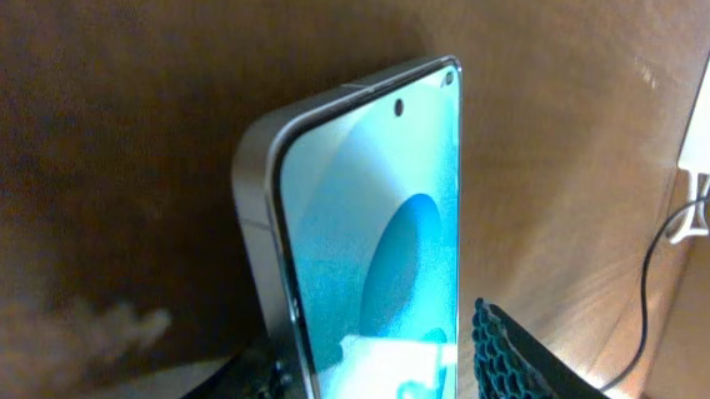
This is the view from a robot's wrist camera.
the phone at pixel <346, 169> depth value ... 7.6 centimeters
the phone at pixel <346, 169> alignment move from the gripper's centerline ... 0.8 centimeters left; 4.1 centimeters up
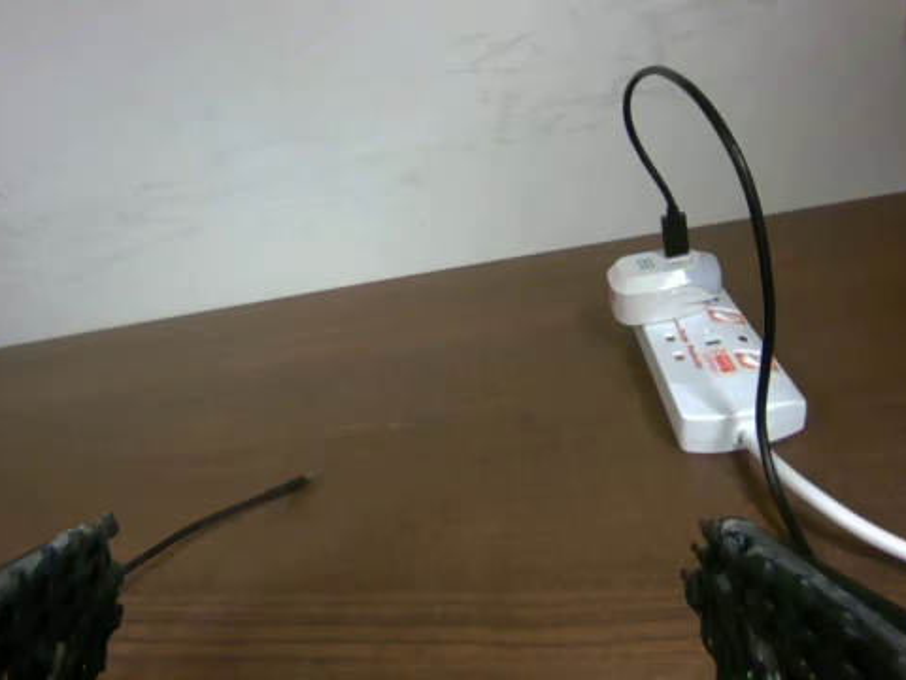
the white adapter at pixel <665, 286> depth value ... 39.3 centimeters
